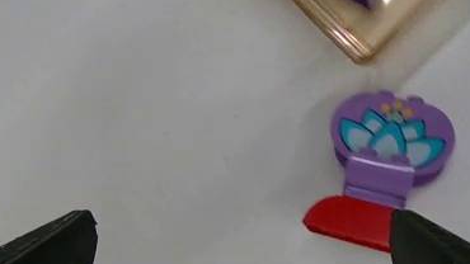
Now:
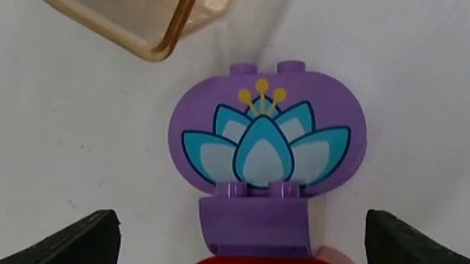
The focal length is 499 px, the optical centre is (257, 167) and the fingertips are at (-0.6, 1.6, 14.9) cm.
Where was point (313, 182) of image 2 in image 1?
[416, 166]
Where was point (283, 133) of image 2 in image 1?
[404, 134]
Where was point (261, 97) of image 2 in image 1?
[395, 110]
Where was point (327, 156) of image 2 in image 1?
[427, 154]
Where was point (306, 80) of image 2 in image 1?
[425, 108]
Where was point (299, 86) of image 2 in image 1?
[419, 111]
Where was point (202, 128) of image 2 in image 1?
[354, 119]
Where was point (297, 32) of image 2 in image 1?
[421, 84]
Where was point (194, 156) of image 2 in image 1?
[344, 134]
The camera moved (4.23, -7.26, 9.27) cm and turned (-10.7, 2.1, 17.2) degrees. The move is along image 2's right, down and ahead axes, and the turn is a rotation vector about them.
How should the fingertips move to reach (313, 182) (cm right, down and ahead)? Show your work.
Match in image 1: (416, 166)
Lens distortion: small
Without the rotation = (416, 166) rotated by (10.7, -2.1, -17.2) degrees = (379, 28)
Disparity in y = 28 - 182 = -154 px
Pixels from centre = 28 - 167 = -139 px
Depth = (focal length × move down - pixels from centre × move ahead) / disparity = (499 × (-7.26) - (-139) × 9.27) / (-154) = (-3622.74 - (-1288.53)) / (-154) = -2334.21 / (-154) = 15.2 cm
Right of the camera = (x - centre x) × depth / focal length = (313 - 257) × 15.2 / 499 = 1.7 cm
Down from the camera = (y - centre y) × depth / focal length = (182 - 167) × 15.2 / 499 = 0.5 cm
Offset = (right, down, depth) - fingertips = (1.7, 0.5, 15.2) - (-0.6, 1.6, 14.9) = (2.3, -1.1, 0.3) cm
Between the fingers? maybe
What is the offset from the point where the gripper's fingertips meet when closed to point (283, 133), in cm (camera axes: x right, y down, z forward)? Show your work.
Match in image 1: (404, 134)
Lens distortion: small
Without the rotation = (404, 134) rotated by (10.7, -2.1, -17.2) degrees = (359, -1)
Disparity in y = -1 - 133 = -134 px
Pixels from centre = -1 - 167 = -168 px
Depth = (focal length × move down - pixels from centre × move ahead) / disparity = (499 × (-7.26) - (-168) × 9.27) / (-134) = (-3622.74 - (-1557.36)) / (-134) = -2065.38 / (-134) = 15.4 cm
Right of the camera = (x - centre x) × depth / focal length = (283 - 257) × 15.4 / 499 = 0.8 cm
Down from the camera = (y - centre y) × depth / focal length = (133 - 167) × 15.4 / 499 = -1.0 cm
Offset = (right, down, depth) - fingertips = (0.8, -1.0, 15.4) - (-0.6, 1.6, 14.9) = (1.4, -2.6, 0.5) cm
Between the fingers? no
